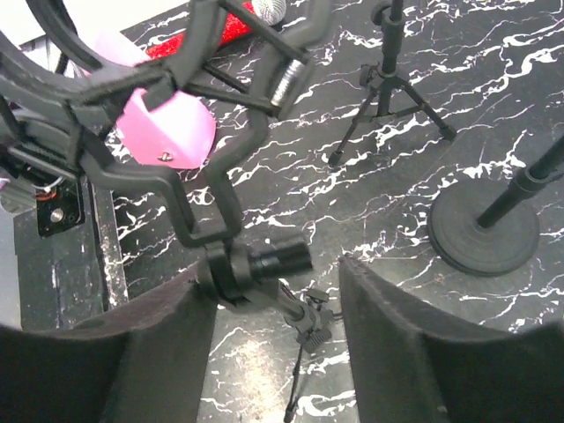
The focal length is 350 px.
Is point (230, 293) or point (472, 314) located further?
point (472, 314)

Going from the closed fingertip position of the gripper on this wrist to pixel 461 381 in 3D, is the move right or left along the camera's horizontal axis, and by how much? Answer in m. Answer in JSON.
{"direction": "right", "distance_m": 0.030}

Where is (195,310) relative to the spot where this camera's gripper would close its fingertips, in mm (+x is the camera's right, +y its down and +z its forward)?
(-26, 10, -42)

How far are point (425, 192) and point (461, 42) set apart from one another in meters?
0.238

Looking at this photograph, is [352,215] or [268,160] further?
[268,160]

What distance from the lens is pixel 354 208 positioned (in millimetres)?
430

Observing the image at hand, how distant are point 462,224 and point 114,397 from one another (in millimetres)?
396

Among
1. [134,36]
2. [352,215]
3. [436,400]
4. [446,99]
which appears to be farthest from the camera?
[134,36]

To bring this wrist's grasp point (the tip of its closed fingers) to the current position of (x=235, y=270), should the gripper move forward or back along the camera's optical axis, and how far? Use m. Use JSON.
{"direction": "back", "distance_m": 0.045}

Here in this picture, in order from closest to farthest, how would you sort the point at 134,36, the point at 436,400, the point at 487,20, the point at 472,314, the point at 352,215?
the point at 436,400 → the point at 472,314 → the point at 352,215 → the point at 487,20 → the point at 134,36

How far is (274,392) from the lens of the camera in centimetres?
37.6

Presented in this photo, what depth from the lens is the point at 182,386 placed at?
0.095 metres

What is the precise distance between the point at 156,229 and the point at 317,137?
0.830 feet

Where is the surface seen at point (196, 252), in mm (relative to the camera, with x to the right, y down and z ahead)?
(-112, 49, 448)

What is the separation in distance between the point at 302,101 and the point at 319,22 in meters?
0.437

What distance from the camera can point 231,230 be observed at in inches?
4.07

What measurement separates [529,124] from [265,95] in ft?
1.540

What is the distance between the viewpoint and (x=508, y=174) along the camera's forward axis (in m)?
0.410

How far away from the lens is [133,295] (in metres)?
0.444

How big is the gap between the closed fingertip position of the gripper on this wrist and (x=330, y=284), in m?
0.269

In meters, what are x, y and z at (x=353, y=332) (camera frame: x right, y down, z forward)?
(0.024, 0.040, 0.116)

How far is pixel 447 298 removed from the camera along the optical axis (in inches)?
14.84

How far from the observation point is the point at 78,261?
0.479m

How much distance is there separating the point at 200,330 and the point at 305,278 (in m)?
0.305

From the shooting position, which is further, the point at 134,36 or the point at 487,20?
the point at 134,36

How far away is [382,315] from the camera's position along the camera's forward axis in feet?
0.278

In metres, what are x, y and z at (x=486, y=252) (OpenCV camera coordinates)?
(0.219, 0.040, 0.368)
